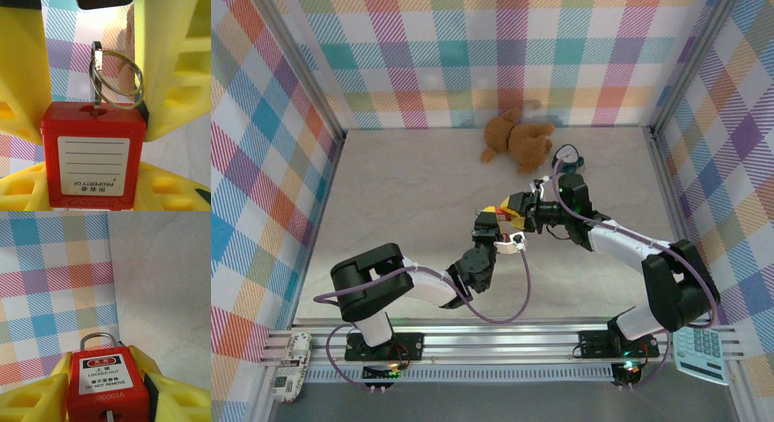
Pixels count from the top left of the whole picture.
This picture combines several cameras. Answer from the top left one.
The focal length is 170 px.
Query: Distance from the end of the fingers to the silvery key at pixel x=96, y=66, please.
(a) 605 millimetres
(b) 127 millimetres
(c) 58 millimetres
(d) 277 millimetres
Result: c
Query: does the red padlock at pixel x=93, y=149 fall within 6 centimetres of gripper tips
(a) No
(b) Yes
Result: b
